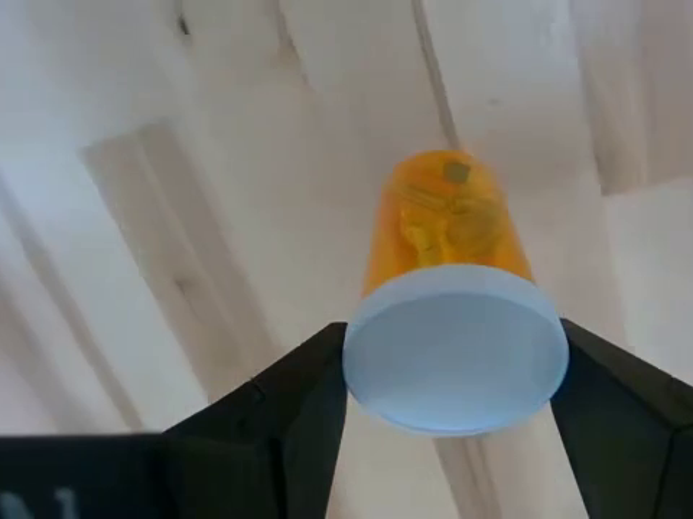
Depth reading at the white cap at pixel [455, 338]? about 4 inches
